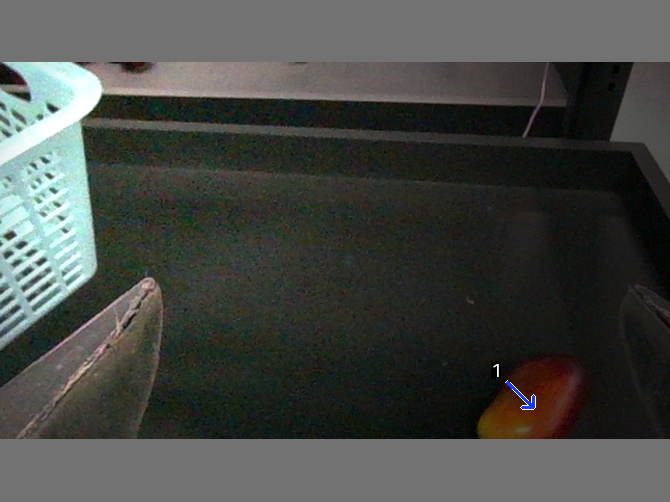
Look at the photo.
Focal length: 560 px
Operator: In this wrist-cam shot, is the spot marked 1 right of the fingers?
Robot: Yes
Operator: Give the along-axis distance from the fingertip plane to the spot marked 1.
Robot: Roughly 8.8 inches ahead of the tips.
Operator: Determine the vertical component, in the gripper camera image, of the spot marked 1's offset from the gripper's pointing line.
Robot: Just 12.6 inches down.
